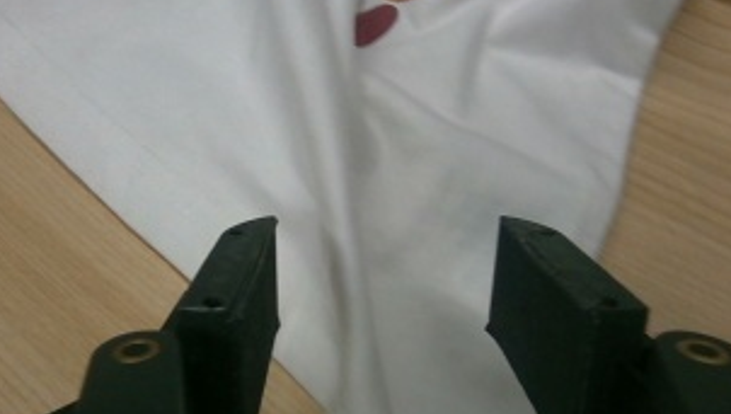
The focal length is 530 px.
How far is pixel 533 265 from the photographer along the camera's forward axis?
0.085 meters

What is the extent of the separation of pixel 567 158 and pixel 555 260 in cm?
7.6

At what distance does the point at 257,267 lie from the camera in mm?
84

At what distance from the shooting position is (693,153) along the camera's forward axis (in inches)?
5.97

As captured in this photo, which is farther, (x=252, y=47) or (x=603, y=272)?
(x=252, y=47)

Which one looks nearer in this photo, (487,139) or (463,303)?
(463,303)

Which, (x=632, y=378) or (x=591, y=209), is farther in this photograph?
(x=591, y=209)

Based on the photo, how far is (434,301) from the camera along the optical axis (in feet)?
0.442

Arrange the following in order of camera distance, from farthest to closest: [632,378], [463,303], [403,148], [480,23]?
[480,23] > [403,148] > [463,303] > [632,378]

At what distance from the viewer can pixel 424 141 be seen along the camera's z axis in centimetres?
15.6

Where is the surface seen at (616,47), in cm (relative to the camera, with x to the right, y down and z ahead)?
(7.8, -5.0, 17.0)

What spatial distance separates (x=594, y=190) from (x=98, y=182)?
0.470ft

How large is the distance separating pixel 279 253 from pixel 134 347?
77 mm

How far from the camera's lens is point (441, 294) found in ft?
0.444

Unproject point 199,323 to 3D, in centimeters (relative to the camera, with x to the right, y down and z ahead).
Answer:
(-2.2, 1.6, 6.9)

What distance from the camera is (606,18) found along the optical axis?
0.575 feet

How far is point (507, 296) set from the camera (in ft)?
0.314

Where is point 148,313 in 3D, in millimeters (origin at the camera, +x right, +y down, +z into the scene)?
(-57, 28, 135)

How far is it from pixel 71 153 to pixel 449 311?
0.403ft

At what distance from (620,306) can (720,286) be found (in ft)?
0.281

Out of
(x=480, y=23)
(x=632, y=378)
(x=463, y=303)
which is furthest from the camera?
(x=480, y=23)

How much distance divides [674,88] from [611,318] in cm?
12.2

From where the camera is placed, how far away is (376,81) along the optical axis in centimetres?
16.7
